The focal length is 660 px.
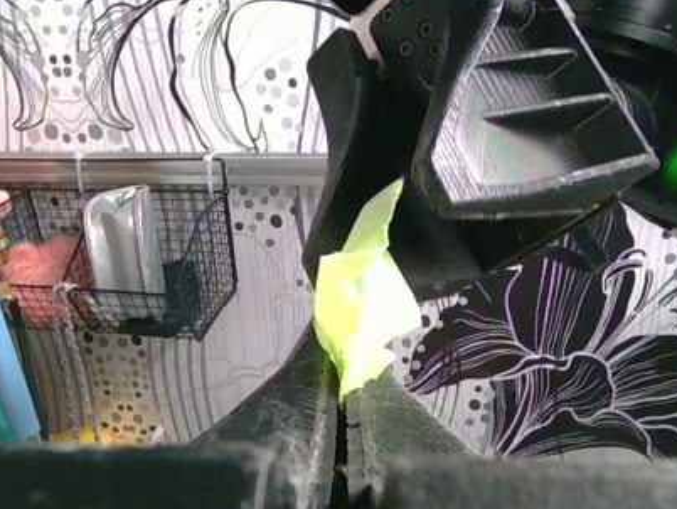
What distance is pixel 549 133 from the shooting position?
6.79 inches

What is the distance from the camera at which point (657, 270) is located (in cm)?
70.8

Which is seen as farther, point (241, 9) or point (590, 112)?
point (241, 9)

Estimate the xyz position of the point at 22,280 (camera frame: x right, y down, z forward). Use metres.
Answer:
(-0.321, 0.027, 0.668)

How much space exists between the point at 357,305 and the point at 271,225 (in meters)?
0.665

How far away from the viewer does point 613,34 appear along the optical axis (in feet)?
0.717

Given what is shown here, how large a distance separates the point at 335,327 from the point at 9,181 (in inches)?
30.45

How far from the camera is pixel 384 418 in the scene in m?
0.088

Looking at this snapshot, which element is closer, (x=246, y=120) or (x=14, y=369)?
(x=14, y=369)

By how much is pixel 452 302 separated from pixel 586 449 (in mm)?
261

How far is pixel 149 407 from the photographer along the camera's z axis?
905mm

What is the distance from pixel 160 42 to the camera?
0.711 meters

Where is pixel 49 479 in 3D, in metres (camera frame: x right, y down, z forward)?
(-0.015, 0.012, 0.033)

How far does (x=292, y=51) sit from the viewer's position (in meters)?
0.690

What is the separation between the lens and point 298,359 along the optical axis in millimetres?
114

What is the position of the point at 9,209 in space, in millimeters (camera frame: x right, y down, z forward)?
(-369, -50, 737)

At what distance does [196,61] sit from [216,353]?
1.197 ft

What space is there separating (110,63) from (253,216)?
0.231m

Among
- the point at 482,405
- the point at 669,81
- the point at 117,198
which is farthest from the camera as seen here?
the point at 482,405

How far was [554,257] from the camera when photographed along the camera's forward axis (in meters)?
0.723

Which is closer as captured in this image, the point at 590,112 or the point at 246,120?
the point at 590,112

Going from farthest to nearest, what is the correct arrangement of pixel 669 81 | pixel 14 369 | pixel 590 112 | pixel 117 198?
1. pixel 117 198
2. pixel 14 369
3. pixel 669 81
4. pixel 590 112

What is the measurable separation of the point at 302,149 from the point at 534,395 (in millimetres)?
406
